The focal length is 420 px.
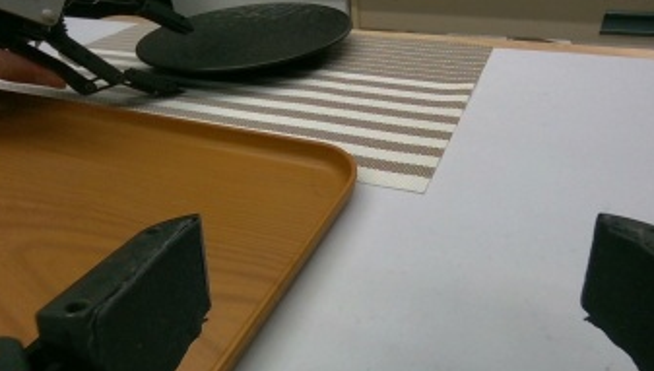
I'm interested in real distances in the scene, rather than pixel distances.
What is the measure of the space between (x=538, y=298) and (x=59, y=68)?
0.343 m

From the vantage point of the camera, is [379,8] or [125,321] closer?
[125,321]

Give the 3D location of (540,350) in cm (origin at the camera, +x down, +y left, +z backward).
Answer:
(6.0, -7.7, -14.4)

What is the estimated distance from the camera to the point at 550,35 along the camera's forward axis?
1.281m

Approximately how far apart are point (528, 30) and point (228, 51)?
3.923 ft

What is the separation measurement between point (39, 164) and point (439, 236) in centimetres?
25.4

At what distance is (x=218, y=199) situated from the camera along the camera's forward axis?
23.3 centimetres

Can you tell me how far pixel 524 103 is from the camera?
11.84 inches

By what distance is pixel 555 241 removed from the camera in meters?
0.187

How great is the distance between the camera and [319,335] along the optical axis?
160 mm

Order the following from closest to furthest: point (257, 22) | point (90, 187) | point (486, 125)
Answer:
1. point (90, 187)
2. point (486, 125)
3. point (257, 22)

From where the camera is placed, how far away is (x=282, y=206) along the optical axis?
8.78 inches

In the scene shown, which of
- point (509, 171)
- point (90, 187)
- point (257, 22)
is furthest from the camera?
point (257, 22)

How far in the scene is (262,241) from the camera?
0.202 metres

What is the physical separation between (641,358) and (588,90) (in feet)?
0.962

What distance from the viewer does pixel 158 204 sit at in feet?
0.767

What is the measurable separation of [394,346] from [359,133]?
6.45 inches

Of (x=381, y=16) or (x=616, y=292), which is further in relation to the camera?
(x=381, y=16)

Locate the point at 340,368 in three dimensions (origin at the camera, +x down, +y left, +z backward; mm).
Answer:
(65, -5, -148)

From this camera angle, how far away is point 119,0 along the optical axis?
33.0cm

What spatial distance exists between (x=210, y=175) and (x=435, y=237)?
0.445 ft

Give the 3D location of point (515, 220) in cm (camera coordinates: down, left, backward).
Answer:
(1.7, -9.3, -20.2)

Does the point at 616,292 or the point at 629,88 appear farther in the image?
the point at 629,88
